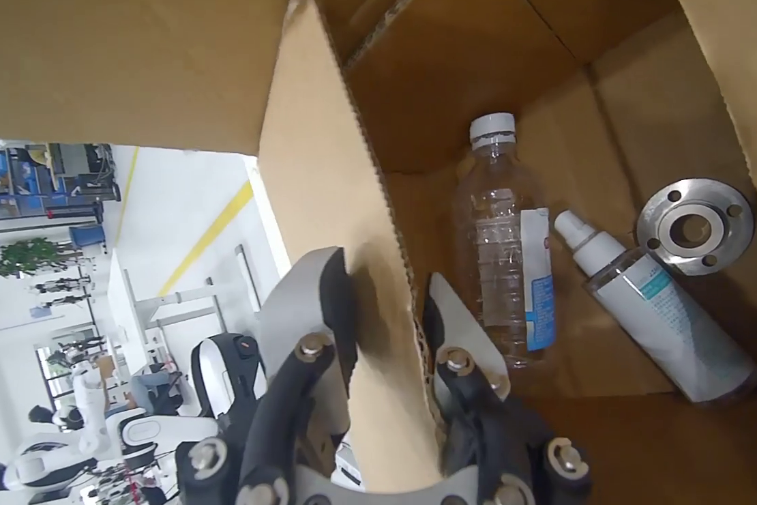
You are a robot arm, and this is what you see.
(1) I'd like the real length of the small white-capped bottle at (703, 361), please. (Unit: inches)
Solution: 5.5
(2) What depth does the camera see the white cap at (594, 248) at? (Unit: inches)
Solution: 7.8
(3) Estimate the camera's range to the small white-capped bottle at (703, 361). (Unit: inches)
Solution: 6.7
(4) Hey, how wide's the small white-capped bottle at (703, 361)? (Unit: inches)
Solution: 1.5
